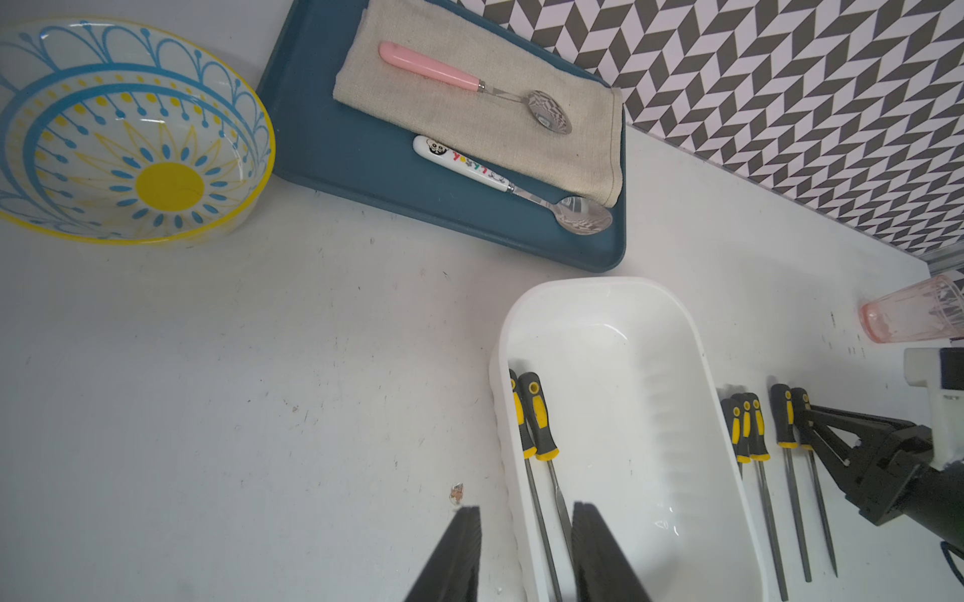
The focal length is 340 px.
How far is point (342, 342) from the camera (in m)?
0.242
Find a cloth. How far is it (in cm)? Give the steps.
Pixel: (487, 126)
Opposite edges: (355, 39), (619, 151)
Span in the image = sqrt((619 - 355)^2 + (151 - 39)^2) = 287 px
True span: about 27.6 cm
Depth = focal length * true span / span in the image = 340 * 27.6 / 287 = 32.7 cm
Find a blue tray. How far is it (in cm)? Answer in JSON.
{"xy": [349, 155], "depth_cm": 27.8}
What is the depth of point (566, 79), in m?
0.370
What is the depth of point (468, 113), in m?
0.318
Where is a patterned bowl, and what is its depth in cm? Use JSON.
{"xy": [138, 134], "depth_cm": 22.3}
